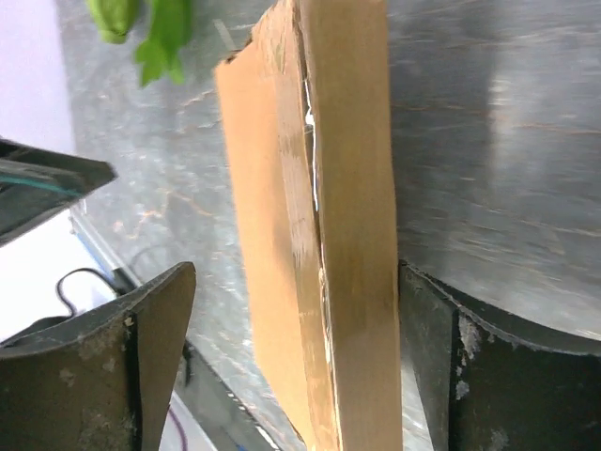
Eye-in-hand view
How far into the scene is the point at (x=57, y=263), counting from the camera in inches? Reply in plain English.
About 27.2in from the camera.
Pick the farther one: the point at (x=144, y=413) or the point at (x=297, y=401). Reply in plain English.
Farther: the point at (x=297, y=401)
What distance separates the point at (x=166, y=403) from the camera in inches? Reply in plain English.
That's 4.7in.
